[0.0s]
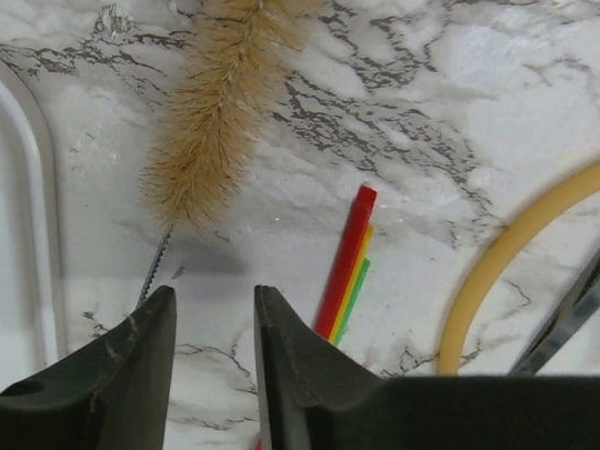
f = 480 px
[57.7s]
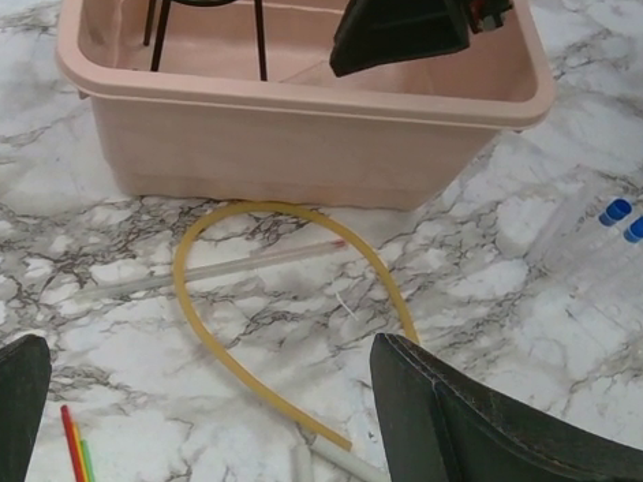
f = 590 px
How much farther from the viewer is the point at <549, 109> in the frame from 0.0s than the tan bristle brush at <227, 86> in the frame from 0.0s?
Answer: About 2.1 cm
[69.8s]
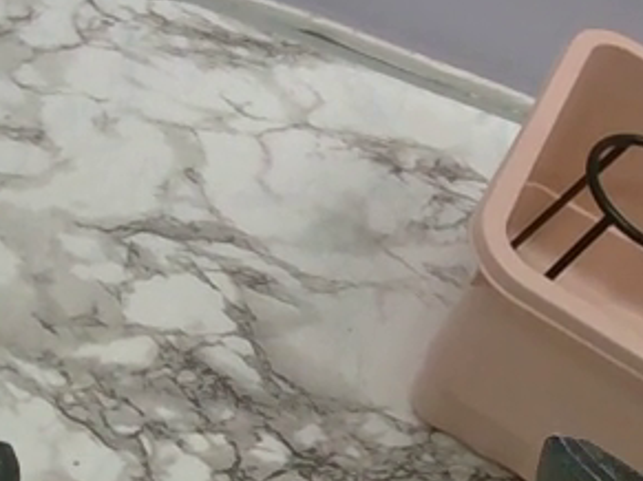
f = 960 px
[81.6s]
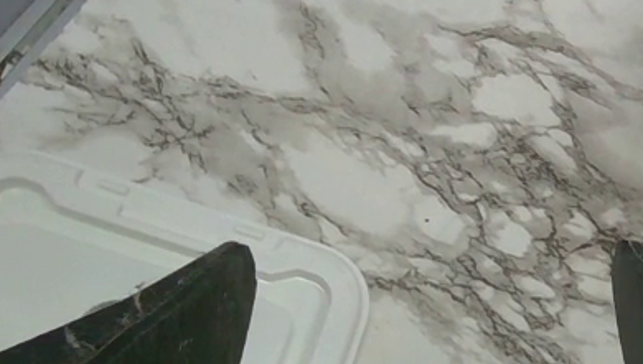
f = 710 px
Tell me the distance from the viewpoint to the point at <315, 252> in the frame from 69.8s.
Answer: About 55.9 cm
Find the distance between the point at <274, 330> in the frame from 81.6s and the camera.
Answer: About 36.4 cm
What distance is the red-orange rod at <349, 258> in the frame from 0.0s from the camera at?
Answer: About 16.1 cm
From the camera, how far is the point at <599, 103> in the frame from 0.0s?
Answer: About 15.3 cm
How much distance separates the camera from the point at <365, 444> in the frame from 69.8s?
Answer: About 48.5 cm
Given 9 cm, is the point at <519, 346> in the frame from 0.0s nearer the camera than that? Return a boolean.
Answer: False
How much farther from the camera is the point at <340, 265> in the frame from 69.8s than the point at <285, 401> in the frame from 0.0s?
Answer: 49.1 cm
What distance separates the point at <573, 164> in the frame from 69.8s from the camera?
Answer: About 56.5 cm
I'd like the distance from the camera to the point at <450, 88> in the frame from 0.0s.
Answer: About 14.2 cm
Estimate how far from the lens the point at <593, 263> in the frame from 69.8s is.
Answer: About 60.3 cm
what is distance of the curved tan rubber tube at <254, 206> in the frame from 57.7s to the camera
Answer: About 45.5 cm
